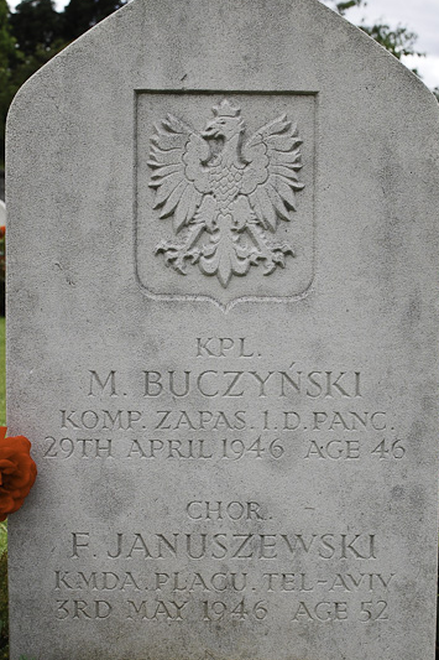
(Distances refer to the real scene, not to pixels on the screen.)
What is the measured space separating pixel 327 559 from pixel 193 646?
46 centimetres

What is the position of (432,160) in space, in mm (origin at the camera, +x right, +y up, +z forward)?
(568, 452, 2479)

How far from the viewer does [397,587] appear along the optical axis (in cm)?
257

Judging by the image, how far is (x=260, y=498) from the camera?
2556mm

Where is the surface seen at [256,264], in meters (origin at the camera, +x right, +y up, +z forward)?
(0.10, 0.18, 2.52)

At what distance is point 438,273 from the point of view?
251 centimetres

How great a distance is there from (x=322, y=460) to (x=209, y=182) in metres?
0.83

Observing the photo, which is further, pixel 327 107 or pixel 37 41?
pixel 37 41

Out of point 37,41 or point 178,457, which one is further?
point 37,41

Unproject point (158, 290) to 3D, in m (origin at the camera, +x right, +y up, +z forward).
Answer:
(-0.17, 0.11, 2.52)

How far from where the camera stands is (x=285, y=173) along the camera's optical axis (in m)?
2.49

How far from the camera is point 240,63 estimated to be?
2.47 meters

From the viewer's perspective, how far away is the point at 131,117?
2473 mm

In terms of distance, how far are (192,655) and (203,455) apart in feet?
1.91

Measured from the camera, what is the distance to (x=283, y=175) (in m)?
2.50

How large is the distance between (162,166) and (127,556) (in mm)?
1086

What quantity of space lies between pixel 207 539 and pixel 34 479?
0.51 metres

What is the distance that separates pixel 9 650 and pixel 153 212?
1.36m

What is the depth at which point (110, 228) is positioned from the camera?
249 centimetres

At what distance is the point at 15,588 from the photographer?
2561 mm
